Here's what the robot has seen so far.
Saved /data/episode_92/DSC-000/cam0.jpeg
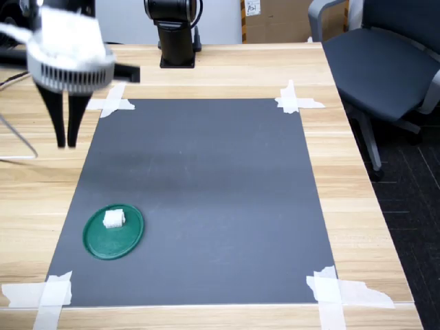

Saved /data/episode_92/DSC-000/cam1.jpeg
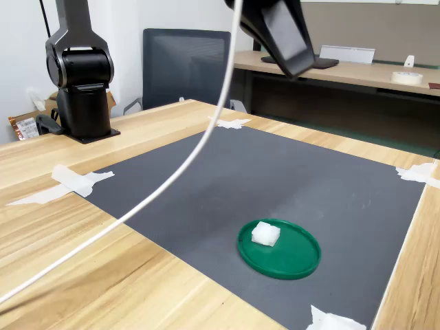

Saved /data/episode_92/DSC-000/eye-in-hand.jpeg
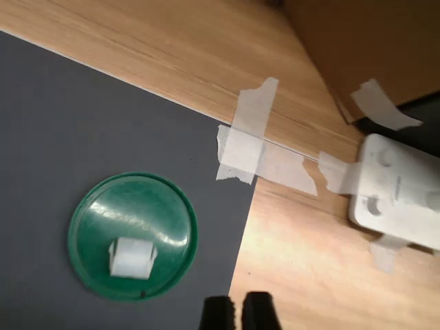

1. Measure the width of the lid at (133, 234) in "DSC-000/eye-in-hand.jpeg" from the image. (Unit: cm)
9 cm
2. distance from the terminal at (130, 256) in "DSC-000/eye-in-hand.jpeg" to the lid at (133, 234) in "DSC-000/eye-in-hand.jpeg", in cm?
2 cm
